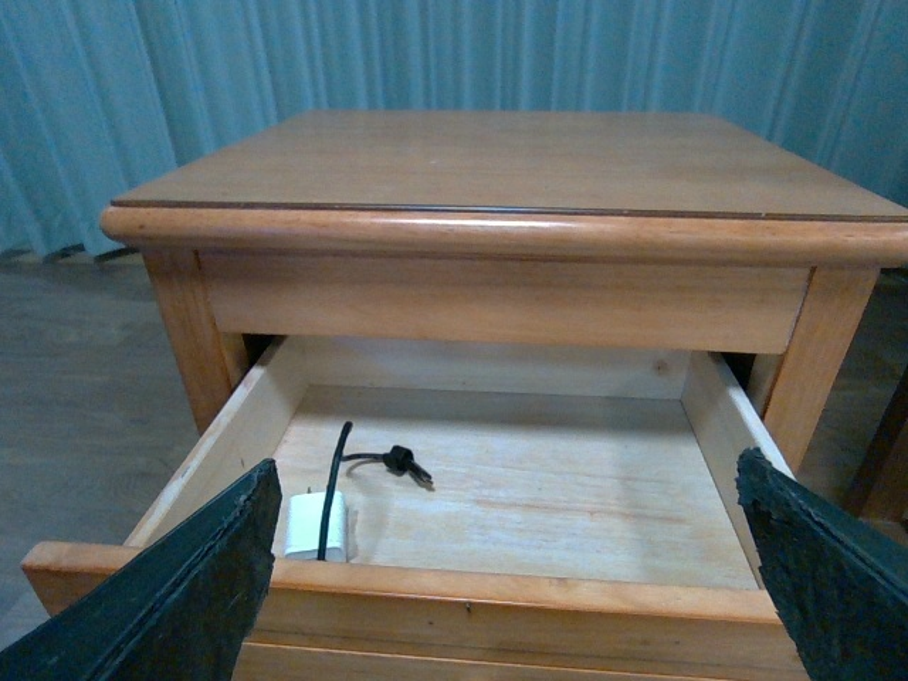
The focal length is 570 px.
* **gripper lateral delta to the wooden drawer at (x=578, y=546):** right 71 mm
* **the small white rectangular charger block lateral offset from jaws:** left 103 mm
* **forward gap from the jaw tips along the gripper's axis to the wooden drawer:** 176 mm
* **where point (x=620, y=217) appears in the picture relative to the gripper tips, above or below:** above
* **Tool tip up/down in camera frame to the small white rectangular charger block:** down
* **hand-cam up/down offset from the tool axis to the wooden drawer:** down 225 mm
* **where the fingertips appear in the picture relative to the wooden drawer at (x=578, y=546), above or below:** above
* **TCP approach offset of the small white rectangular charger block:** 176 mm
